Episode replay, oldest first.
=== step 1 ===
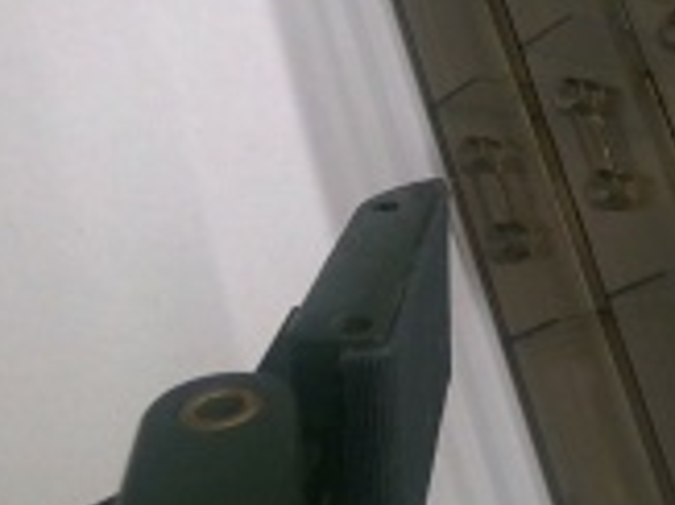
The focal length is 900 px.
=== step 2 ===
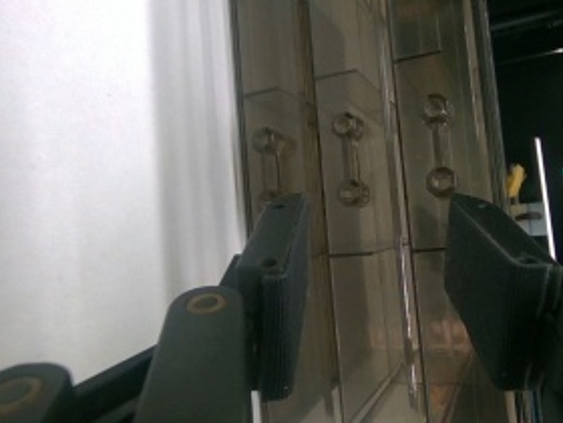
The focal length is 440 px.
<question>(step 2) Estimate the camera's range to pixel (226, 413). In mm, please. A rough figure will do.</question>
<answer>~48 mm.</answer>
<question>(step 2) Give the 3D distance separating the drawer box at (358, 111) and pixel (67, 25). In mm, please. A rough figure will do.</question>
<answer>~98 mm.</answer>
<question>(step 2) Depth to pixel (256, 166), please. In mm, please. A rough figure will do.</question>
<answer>~186 mm.</answer>
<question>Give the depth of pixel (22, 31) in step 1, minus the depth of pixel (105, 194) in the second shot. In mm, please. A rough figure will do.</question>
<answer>57 mm.</answer>
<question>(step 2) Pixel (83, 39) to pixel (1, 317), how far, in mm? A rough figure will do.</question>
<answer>~77 mm.</answer>
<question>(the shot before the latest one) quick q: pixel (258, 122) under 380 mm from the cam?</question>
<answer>Yes.</answer>
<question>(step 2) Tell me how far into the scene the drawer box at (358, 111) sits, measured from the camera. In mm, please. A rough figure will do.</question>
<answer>~165 mm.</answer>
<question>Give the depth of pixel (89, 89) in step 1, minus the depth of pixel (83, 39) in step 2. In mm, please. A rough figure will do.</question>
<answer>65 mm.</answer>
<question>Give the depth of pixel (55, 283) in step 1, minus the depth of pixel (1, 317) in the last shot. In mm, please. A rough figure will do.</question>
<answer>70 mm.</answer>
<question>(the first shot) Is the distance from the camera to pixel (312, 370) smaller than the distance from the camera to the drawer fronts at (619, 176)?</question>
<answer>Yes.</answer>
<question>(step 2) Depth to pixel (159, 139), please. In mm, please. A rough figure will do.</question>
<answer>~154 mm.</answer>
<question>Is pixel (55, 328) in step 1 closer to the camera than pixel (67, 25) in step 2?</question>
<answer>No.</answer>
